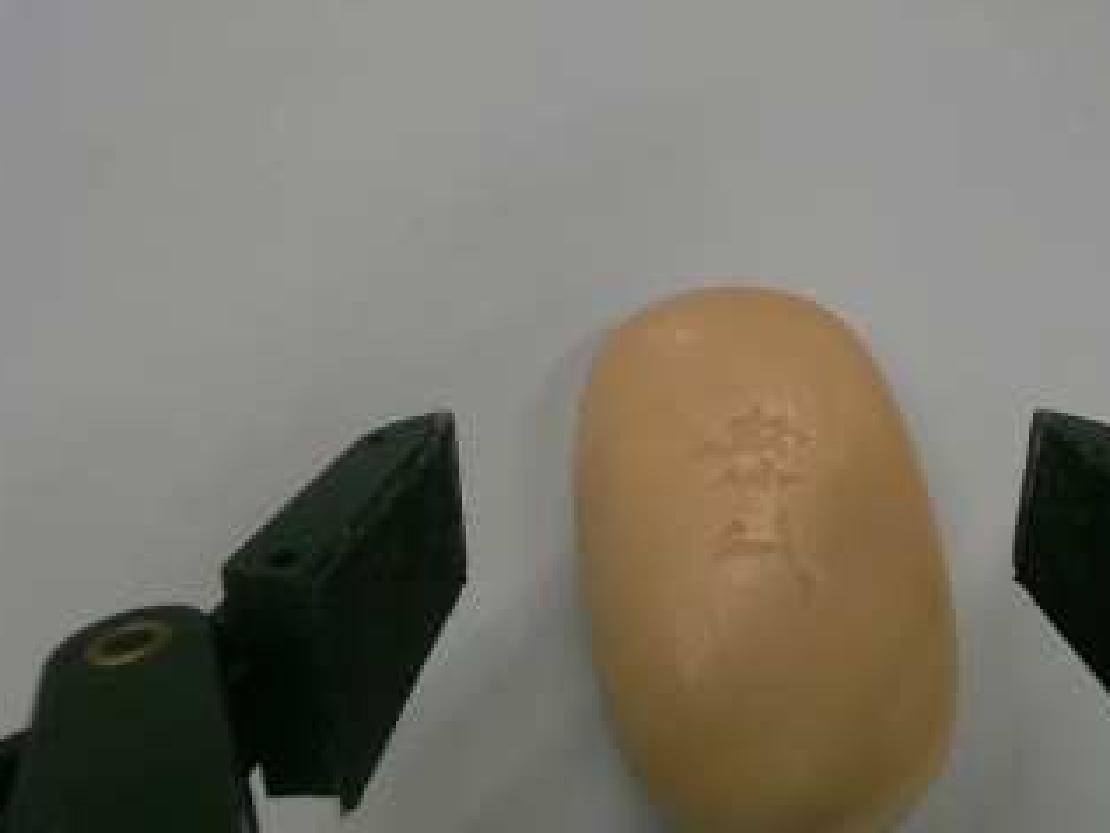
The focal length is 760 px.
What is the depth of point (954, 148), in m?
0.181
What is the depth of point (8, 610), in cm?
13.5
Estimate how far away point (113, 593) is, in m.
0.136
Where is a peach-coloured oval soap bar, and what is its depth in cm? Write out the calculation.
Position in the image: (772, 621)
Edges: (585, 588), (935, 540)
Size in the image = √((935 − 585)² + (588 − 540)²) = 353 px
Real size ≈ 5.6 cm
Depth = focal length × real size / size in the image = 760 × 5.6 / 353 = 12.1 cm
